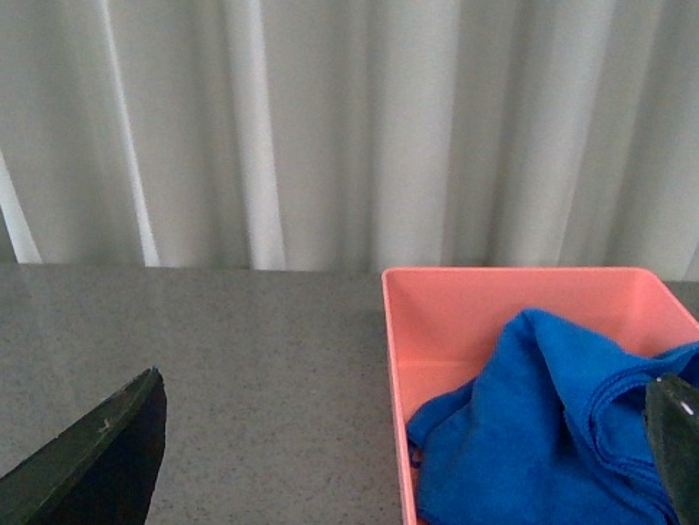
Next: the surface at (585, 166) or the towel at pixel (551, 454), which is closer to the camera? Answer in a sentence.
Between the towel at pixel (551, 454) and the surface at (585, 166), the nearer to the camera turns out to be the towel at pixel (551, 454).

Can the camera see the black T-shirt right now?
No.

